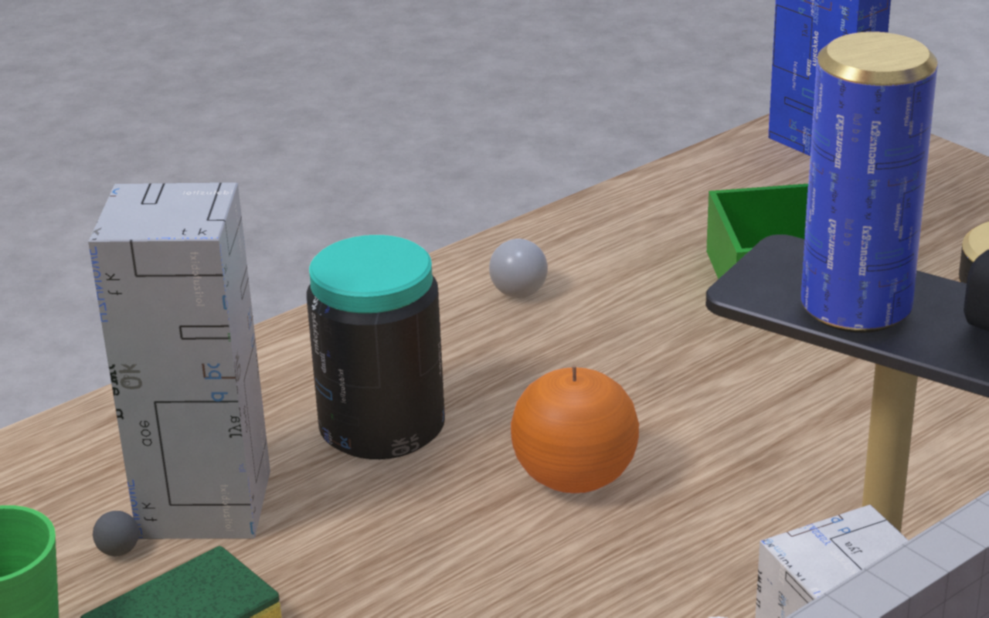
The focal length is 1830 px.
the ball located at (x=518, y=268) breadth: 4 centimetres
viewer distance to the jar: 111 centimetres
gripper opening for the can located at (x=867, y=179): 5 centimetres
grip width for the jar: 8 centimetres
